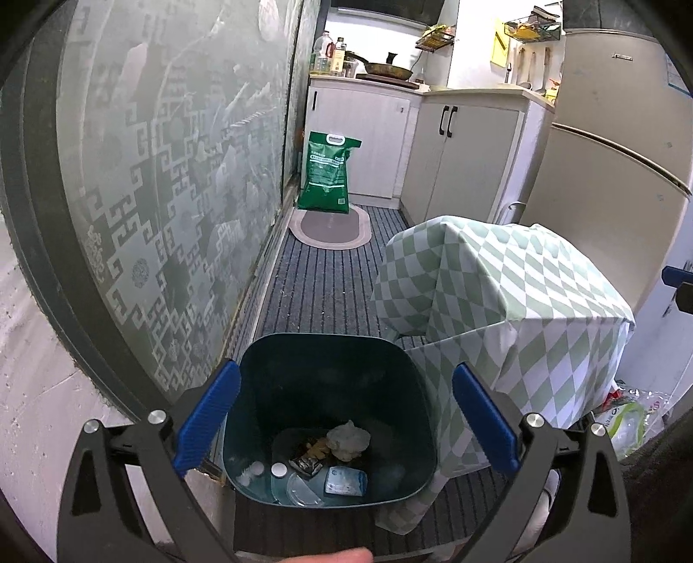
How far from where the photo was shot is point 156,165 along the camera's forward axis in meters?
0.194

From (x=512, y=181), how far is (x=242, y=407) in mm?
748

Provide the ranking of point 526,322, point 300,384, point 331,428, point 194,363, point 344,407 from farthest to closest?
point 331,428 → point 344,407 → point 300,384 → point 194,363 → point 526,322

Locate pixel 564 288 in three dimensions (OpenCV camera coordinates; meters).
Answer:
(0.256, 0.001, 0.230)

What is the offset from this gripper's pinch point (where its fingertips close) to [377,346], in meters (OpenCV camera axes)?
(0.047, 0.046, 0.226)

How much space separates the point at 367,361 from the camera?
0.371 metres

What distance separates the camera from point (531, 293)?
20.1cm

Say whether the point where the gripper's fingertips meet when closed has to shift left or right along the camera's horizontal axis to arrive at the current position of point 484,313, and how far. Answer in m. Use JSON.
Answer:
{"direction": "right", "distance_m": 0.124}

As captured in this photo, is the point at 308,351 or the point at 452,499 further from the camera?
the point at 452,499

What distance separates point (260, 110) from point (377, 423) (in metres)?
0.688

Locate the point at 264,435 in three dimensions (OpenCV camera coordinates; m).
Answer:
(-0.137, 0.256, 0.395)

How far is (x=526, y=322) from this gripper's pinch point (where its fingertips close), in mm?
145

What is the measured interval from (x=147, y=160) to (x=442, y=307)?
365mm

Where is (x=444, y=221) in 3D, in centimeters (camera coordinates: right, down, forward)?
(11.7, -7.6, 28.7)

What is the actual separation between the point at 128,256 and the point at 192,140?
169 millimetres

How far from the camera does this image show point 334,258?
101.5 centimetres

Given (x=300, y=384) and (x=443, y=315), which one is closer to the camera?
(x=443, y=315)

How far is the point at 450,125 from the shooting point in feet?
2.674

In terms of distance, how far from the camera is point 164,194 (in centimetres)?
22.2

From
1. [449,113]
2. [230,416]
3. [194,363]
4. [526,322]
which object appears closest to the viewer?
[526,322]

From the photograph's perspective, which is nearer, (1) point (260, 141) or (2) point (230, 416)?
(2) point (230, 416)

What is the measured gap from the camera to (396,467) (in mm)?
306

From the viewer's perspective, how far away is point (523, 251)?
0.934 feet

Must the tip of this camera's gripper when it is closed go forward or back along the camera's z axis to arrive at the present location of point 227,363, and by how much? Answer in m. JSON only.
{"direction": "back", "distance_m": 0.027}

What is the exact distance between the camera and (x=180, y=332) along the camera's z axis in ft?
0.955

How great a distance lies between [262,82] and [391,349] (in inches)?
23.58

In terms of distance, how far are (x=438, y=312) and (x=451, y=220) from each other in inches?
4.67
